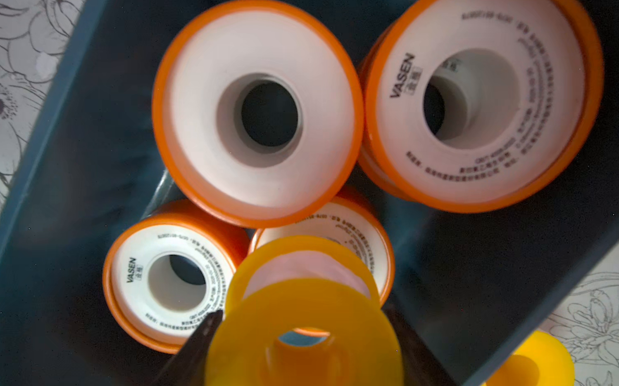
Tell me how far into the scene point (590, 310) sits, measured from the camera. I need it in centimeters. 17.3 centimeters.
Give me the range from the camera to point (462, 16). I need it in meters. 0.085 meters.
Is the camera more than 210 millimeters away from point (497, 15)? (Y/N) N.
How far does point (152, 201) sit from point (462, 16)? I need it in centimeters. 15.2 centimeters.
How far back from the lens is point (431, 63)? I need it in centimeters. 8.9 centimeters.
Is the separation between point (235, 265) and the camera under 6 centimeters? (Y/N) N.
